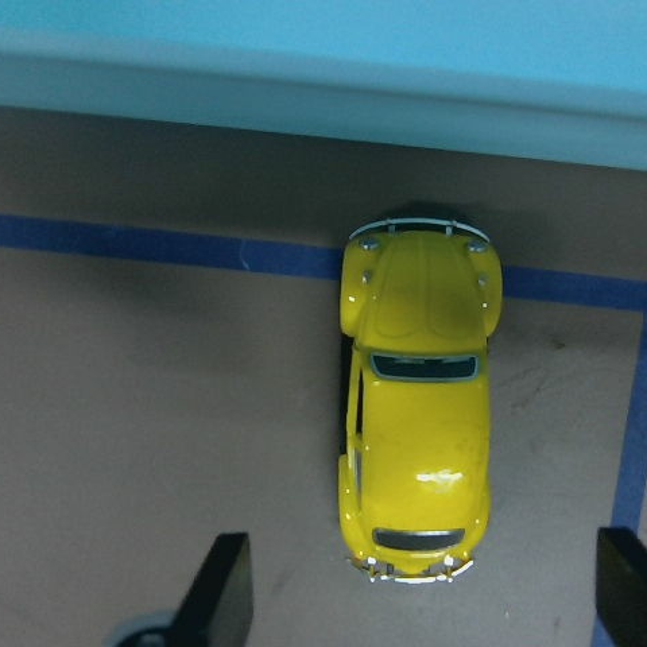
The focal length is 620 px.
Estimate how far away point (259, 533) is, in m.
0.210
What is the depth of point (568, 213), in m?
0.202
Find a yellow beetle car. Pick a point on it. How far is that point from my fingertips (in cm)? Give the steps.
Where the fingertips would meet: at (420, 553), depth ≈ 16.0 cm
Yellow beetle car: at (419, 276), depth ≈ 17.8 cm
Forward = object depth - fingertip depth = 17.8 - 16.0 = 1.8 cm
Right of the fingertips ≈ 0.1 cm
Down from the fingertips ≈ -7.2 cm
Total distance = √(forward² + right² + down²) = √(1.8² + 0.1² + (-7.2)²) = 7.4 cm
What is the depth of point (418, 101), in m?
0.109
